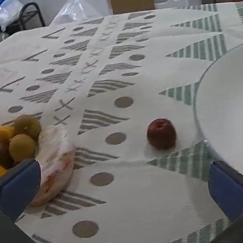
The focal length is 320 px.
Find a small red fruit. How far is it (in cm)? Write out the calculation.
Location: (161, 133)
Opposite edges: (161, 117), (161, 150)
Size in pixels = 150 − 117 = 33 px
Physical size ≈ 2.6 cm
Distance = focal length × physical size ÷ size in pixels = 320 × 2.6 ÷ 33 = 25.2 cm
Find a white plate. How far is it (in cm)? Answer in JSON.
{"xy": [233, 79], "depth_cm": 26.8}
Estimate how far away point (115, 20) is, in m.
0.539
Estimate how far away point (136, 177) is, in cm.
23.6
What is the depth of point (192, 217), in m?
0.192
